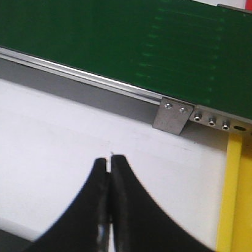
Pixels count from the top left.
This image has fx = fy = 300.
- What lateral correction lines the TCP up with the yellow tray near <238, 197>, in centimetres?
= right: 13.6
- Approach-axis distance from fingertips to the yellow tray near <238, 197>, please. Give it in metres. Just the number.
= 0.171
